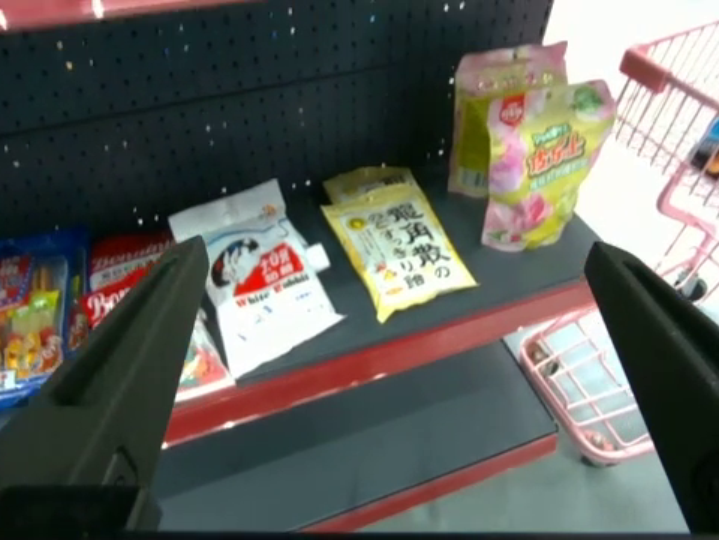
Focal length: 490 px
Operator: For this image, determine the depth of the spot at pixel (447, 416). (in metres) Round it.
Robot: 0.90 m
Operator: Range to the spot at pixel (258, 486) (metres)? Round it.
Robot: 0.81 m
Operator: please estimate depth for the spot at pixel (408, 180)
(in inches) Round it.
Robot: 28 in
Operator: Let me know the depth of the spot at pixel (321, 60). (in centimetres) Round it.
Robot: 60 cm
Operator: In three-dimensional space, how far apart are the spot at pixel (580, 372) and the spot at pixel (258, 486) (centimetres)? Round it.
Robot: 75 cm
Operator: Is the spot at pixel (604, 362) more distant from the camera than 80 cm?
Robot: yes
